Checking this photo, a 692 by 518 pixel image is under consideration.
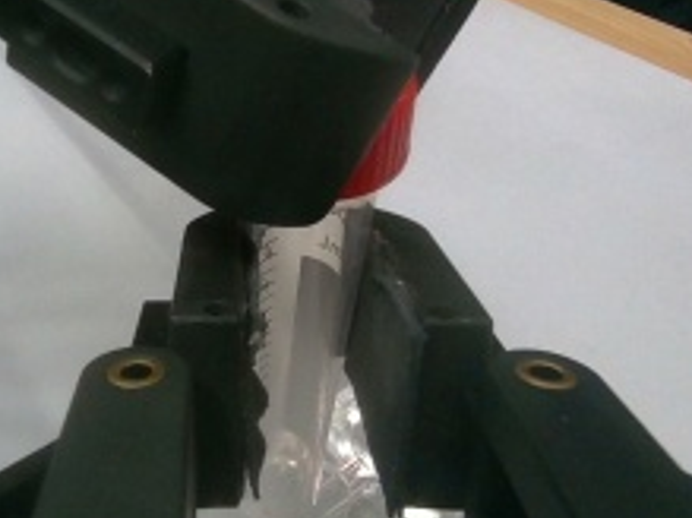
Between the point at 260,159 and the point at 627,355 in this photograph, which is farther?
the point at 627,355

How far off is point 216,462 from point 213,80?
4.2cm

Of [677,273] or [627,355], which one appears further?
[677,273]

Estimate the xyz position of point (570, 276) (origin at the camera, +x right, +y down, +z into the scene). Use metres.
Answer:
(0.099, 0.007, 0.332)

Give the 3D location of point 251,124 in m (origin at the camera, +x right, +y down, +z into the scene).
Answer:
(-0.009, -0.013, 0.064)

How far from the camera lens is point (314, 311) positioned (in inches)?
3.30

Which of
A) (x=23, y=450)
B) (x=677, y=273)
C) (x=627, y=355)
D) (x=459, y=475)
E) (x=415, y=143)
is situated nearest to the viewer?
(x=459, y=475)

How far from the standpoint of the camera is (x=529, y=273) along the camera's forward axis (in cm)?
33.2

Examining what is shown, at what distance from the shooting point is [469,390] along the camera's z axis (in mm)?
78

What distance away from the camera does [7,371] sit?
270 millimetres

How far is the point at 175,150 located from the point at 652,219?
0.338 metres

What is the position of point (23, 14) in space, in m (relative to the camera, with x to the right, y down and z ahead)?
(-0.032, -0.024, 0.063)

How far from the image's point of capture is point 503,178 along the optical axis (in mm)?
380

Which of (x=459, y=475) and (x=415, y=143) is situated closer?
(x=459, y=475)

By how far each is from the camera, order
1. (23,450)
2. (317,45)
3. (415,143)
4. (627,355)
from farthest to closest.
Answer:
(415,143), (627,355), (23,450), (317,45)

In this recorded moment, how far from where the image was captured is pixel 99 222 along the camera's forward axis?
334mm

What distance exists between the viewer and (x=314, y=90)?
0.201 feet

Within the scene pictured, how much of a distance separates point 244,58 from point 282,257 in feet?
0.082

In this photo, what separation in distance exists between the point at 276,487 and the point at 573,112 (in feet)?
1.233

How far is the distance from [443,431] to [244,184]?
0.035 m

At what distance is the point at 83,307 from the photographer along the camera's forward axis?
29.6 centimetres

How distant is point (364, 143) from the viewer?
69mm

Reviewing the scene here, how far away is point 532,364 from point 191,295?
1.43 inches
